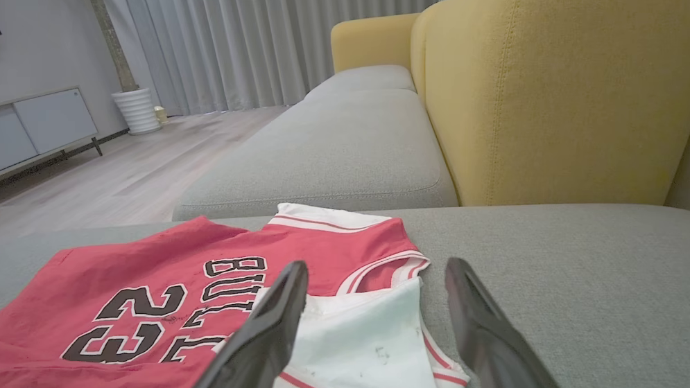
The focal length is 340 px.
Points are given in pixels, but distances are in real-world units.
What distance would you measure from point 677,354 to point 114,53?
12.962ft

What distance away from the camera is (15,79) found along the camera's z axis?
2.54m

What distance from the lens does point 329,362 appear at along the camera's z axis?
0.21 m

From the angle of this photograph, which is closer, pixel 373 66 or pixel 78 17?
pixel 373 66

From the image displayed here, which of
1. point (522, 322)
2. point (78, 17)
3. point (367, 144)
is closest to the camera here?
point (522, 322)

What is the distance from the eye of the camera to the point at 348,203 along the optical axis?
612 mm

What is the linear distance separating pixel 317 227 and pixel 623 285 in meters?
0.29

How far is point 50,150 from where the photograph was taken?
2346 mm

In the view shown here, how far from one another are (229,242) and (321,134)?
53.9 cm

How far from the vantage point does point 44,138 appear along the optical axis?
2318 millimetres

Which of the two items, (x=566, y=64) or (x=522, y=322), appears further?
(x=566, y=64)

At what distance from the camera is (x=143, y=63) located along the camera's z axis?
383.6 centimetres

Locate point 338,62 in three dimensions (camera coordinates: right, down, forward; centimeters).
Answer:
(-4.2, -101.2, 283.7)

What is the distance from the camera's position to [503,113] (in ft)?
1.61

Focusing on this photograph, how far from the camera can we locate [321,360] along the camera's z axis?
0.693ft

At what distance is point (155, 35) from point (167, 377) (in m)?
4.36

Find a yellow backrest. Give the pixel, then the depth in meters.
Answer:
(550, 84), 0.453 meters

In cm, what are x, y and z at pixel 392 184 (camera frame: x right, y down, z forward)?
(8.6, -1.6, 62.0)
